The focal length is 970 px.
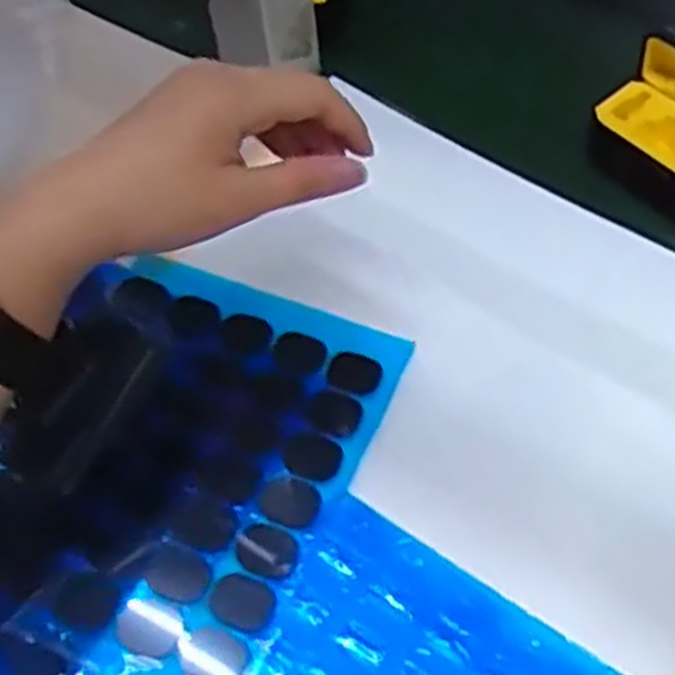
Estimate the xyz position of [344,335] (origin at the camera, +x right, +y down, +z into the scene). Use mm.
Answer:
(4, -1, 456)

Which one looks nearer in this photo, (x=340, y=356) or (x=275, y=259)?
(x=340, y=356)

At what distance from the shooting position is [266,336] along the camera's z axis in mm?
458

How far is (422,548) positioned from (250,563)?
0.071 m

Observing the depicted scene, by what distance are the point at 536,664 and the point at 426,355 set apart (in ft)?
0.483

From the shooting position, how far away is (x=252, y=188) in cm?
35.9

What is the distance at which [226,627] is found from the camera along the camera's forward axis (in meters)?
0.391

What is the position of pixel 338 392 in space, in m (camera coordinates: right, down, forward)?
(0.001, 0.025, 0.443)

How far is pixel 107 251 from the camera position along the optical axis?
1.223 ft

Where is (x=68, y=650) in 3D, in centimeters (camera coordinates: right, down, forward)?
(-10.3, 12.1, 39.0)

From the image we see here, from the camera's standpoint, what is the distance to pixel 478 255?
479 mm

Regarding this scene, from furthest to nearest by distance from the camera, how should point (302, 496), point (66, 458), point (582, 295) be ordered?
1. point (582, 295)
2. point (302, 496)
3. point (66, 458)

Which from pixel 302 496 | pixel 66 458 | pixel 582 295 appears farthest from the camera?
pixel 582 295

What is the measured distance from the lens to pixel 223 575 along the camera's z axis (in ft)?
1.313

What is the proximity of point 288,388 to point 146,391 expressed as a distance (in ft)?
0.211

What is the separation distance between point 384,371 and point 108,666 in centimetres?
16.7

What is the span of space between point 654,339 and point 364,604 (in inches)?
7.14

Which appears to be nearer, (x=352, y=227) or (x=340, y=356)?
(x=340, y=356)

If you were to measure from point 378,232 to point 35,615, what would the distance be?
236 mm

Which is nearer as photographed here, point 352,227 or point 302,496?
point 302,496

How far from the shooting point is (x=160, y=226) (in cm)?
36.5

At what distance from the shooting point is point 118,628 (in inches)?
15.42

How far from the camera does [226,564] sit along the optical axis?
402mm
